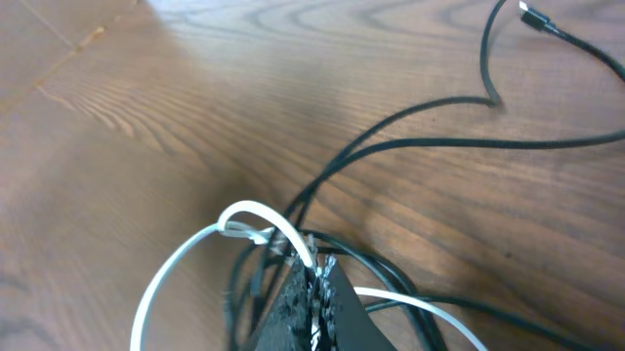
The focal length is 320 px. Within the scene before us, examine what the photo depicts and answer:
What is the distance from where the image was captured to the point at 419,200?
20.9 centimetres

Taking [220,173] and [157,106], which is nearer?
[220,173]

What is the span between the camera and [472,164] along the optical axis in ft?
0.69

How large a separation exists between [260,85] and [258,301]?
240 millimetres

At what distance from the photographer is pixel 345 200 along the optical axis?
23.0 cm

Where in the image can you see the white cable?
[170,258]

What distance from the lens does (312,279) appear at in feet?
0.28

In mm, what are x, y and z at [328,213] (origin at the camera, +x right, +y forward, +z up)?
(14, 230, -28)

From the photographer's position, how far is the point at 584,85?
21.2cm

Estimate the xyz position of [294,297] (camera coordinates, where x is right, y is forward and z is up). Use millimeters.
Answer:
(-4, 75, -29)

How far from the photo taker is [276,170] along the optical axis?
274mm

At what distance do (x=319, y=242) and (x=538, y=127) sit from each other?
6.47 inches

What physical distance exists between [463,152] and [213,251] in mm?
199

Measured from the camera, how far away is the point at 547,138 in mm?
200

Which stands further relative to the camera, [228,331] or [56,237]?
[56,237]

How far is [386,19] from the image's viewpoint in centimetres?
34.4

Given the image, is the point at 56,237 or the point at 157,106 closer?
the point at 56,237

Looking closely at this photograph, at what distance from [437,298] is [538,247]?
0.200ft
